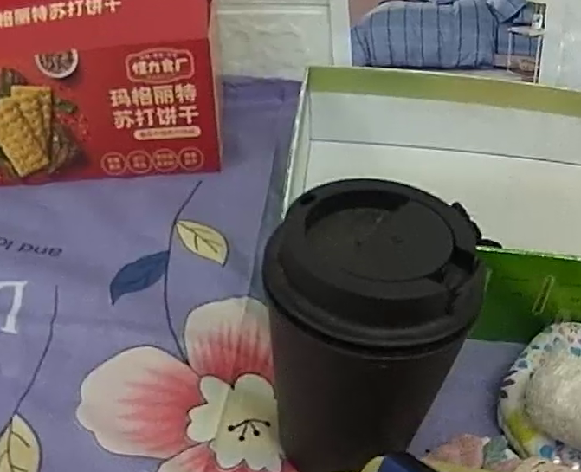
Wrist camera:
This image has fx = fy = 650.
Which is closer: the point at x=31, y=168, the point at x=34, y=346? the point at x=34, y=346
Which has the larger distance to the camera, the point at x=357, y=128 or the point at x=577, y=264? the point at x=357, y=128
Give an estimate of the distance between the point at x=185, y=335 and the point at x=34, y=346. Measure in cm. approx. 8.9 cm
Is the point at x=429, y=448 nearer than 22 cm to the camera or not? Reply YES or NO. NO
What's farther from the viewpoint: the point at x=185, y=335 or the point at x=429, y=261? the point at x=185, y=335
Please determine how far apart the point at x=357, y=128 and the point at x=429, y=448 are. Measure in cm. approx. 28.9 cm
